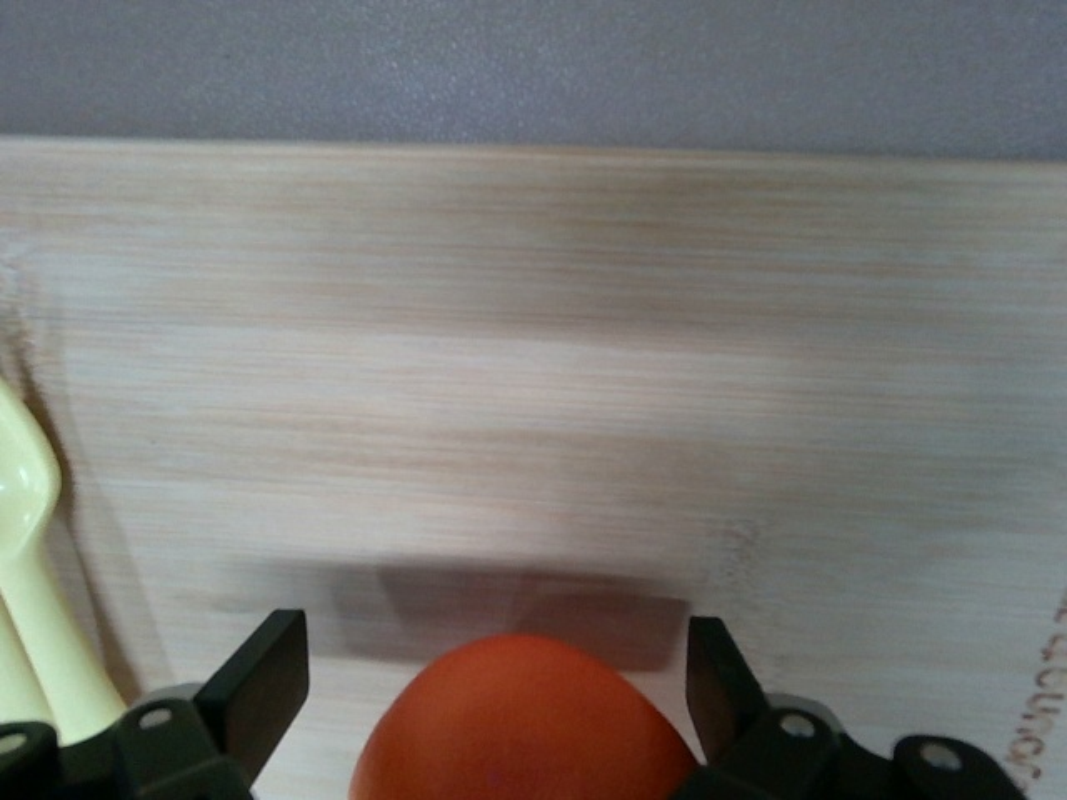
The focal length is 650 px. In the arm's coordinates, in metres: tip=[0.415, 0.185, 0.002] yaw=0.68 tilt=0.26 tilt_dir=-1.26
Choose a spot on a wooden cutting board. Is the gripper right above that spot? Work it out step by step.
Wooden cutting board: pixel (427, 399)
Spot straight below the gripper: (498, 651)
Gap right in the image ≈ -0.010 m
Gap up in the image ≈ 0.070 m
Image right, in the arm's axes = (cos(yaw), sin(yaw)) = (cos(0.68), sin(0.68)) = (0.778, 0.629)
Image up, in the arm's axes = (-sin(yaw), cos(yaw)) = (-0.629, 0.778)
Move = gap right × image right + gap up × image up = -0.010 × (0.778, 0.629) + 0.070 × (-0.629, 0.778) = (-0.052, 0.048) m
Target = tip + move = (0.415, 0.185) + (-0.052, 0.048) = (0.363, 0.233) m
Distance to move = √((-0.052)² + 0.048²) = 0.071 m
Lined up (within 0.02 m)? 0.071 ≥ 0.02, so no
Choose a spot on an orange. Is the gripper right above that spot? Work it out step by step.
Orange: pixel (512, 717)
Spot straight below the gripper: (498, 651)
Gap right in the image ≈ 0.009 m
Gap up in the image ≈ 0.014 m (measured parallel to the ground, though from here the point appears below the landing spot)
Image right, in the arm's axes = (cos(yaw), sin(yaw)) = (cos(0.68), sin(0.68)) = (0.778, 0.629)
Image up, in the arm's axes = (-sin(yaw), cos(yaw)) = (-0.629, 0.778)
Move = gap right × image right + gap up × image up = 0.009 × (0.778, 0.629) + 0.014 × (-0.629, 0.778) = (-0.002, 0.017) m
Target = tip + move = (0.415, 0.185) + (-0.002, 0.017) = (0.413, 0.202) m
Distance to move = √((-0.002)² + 0.017²) = 0.017 m
Lined up (within 0.02 m)? 0.017 < 0.02, so yes
